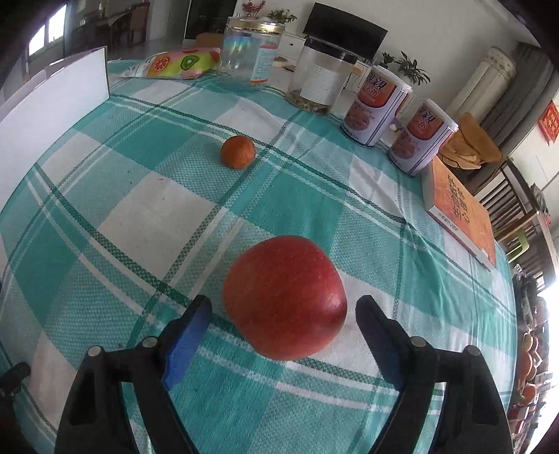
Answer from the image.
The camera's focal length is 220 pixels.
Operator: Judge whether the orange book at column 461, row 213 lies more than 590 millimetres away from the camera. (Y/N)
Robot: N
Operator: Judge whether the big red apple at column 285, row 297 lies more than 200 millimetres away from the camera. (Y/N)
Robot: N
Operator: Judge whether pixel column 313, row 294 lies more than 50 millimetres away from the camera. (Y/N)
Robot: Y
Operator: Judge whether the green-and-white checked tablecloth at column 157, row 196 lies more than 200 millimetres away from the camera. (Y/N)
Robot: N
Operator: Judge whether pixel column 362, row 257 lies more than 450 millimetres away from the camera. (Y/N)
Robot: N
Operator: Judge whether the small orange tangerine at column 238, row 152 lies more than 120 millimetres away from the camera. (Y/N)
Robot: Y
